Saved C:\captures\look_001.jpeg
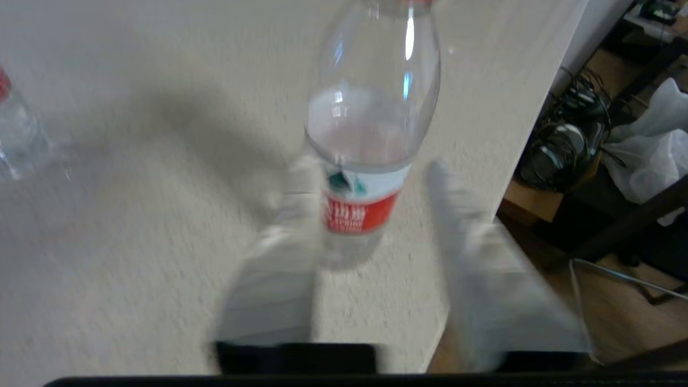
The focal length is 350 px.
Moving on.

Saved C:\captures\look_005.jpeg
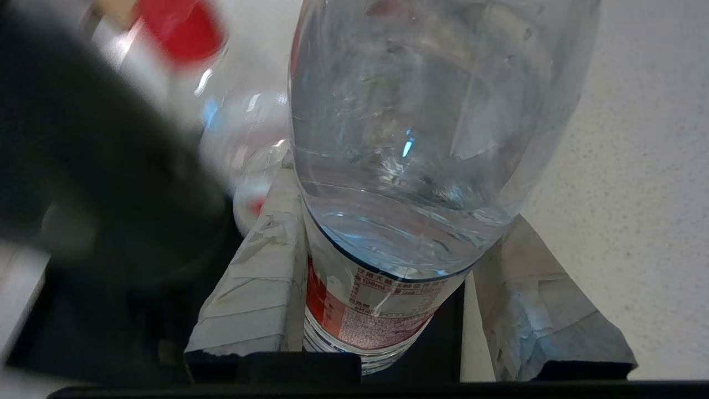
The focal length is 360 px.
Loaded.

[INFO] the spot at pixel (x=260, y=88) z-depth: 15 in
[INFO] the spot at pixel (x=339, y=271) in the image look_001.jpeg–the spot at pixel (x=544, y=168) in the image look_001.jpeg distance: 44 in
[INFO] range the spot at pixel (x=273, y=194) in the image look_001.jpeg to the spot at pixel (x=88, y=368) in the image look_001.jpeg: 6 in
